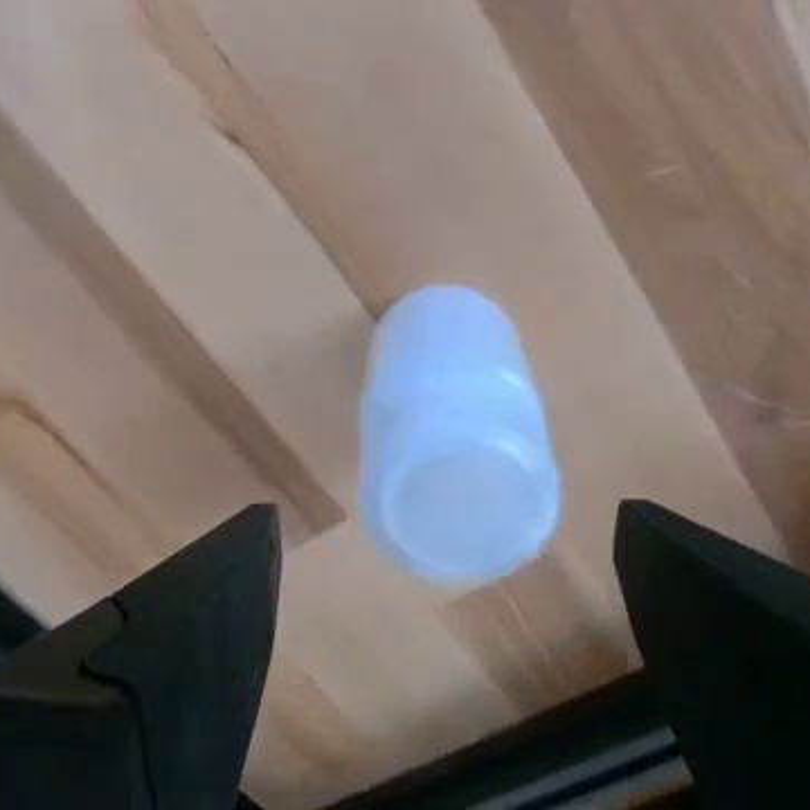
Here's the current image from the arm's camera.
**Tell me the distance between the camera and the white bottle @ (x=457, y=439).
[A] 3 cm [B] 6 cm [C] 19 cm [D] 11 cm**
[D] 11 cm

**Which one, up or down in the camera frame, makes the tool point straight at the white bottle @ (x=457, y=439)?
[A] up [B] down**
[A] up

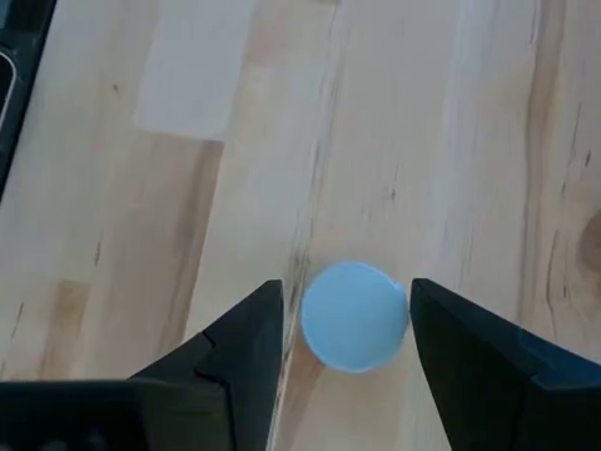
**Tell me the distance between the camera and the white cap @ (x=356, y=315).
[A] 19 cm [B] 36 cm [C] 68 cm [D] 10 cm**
[D] 10 cm

